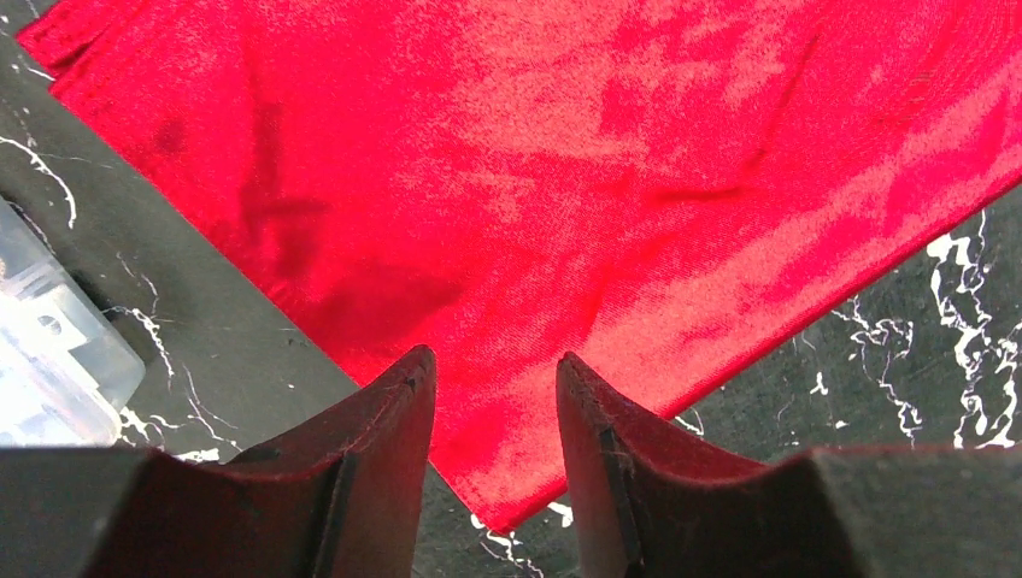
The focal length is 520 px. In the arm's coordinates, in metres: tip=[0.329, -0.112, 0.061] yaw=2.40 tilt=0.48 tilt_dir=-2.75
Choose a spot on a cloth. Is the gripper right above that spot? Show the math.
Cloth: pixel (509, 181)
Where the gripper would land: (467, 289)
Error right in the image ~ 0.015 m
Error up in the image ~ 0.038 m
Image right, in the arm's axes = (cos(yaw), sin(yaw)) = (cos(2.40), sin(2.40)) = (-0.737, 0.675)
Image up, in the arm's axes = (-sin(yaw), cos(yaw)) = (-0.675, -0.737)
Move = error right * image right + error up * image up = 0.015 * (-0.737, 0.675) + 0.038 * (-0.675, -0.737) = (-0.037, -0.018) m
New position = tip + move = (0.329, -0.112) + (-0.037, -0.018) = (0.292, -0.130) m
Distance to move = sqrt((-0.037)**2 + (-0.018)**2) = 0.041 m
Lined up (within 0.02 m)? 0.041 >= 0.02, so no
